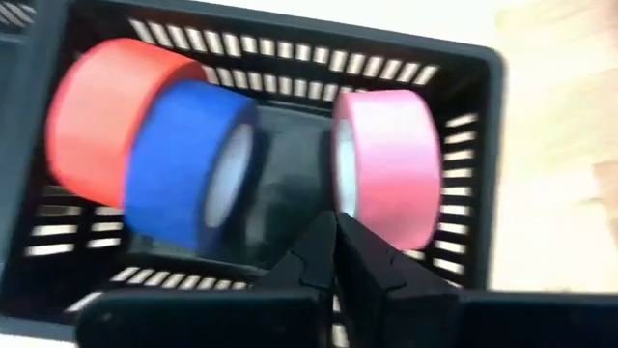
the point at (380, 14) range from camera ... 165 millimetres
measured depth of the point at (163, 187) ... 96 millimetres
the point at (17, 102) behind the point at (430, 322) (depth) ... 57 millimetres
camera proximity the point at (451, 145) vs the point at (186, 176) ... the point at (186, 176)
